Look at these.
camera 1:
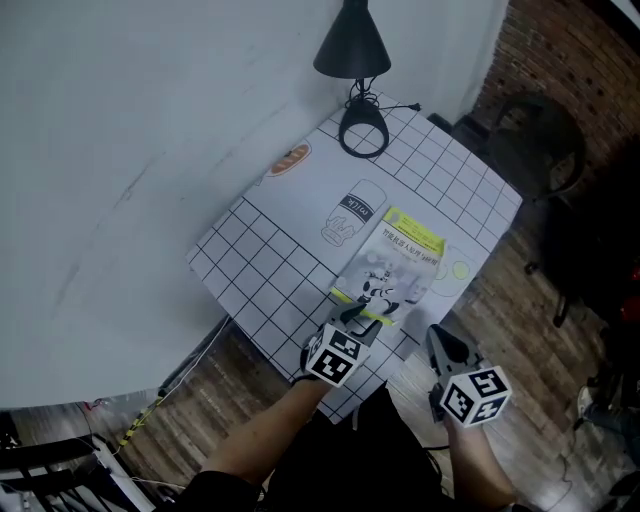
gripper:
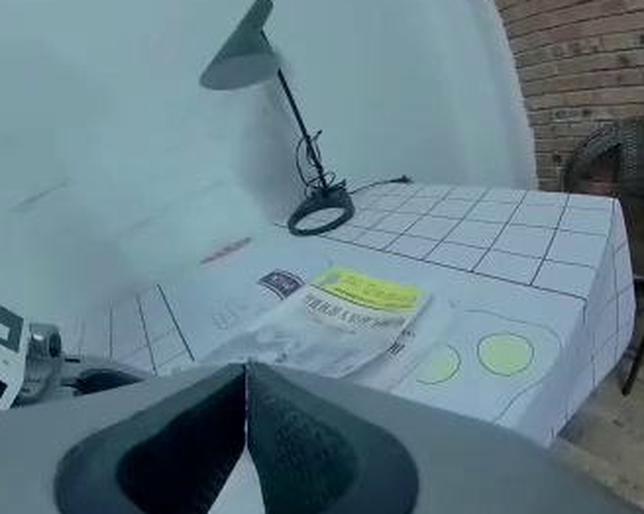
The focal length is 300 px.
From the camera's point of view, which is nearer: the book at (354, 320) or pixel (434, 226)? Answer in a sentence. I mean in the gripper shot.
Of the two, the book at (354, 320) and pixel (434, 226), the one nearest the camera is the book at (354, 320).
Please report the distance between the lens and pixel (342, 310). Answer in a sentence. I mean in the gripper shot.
Pixel (342, 310) appears at a camera distance of 0.345 m.
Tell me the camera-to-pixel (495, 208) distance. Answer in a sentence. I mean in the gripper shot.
Pixel (495, 208) has a depth from the camera of 0.454 m.
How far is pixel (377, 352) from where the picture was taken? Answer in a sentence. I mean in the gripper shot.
The distance from the camera to pixel (377, 352) is 0.283 m.
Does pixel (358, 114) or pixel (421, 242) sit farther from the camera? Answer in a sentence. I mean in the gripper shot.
As for pixel (358, 114) and pixel (421, 242), the farther away is pixel (358, 114).
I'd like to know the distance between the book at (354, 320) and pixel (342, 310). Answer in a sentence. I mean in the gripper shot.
The book at (354, 320) and pixel (342, 310) sit about 0.021 m from each other.
